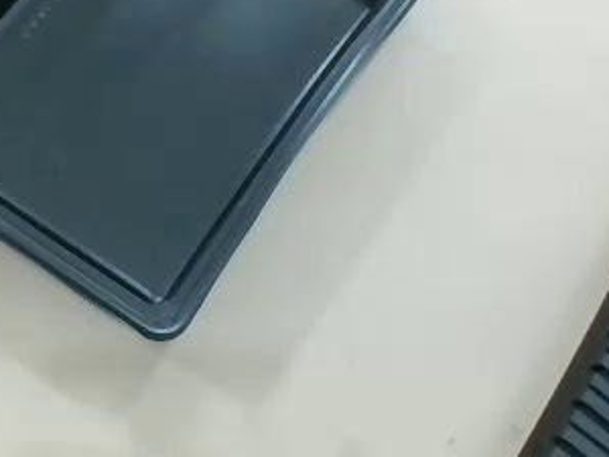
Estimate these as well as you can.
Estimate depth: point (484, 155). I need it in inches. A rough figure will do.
11 inches.
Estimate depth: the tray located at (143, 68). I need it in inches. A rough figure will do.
10 inches.
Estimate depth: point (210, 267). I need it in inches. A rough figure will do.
9 inches.
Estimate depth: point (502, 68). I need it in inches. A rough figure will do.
12 inches.
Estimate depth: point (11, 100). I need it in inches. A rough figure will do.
10 inches.
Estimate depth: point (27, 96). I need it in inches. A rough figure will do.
10 inches.
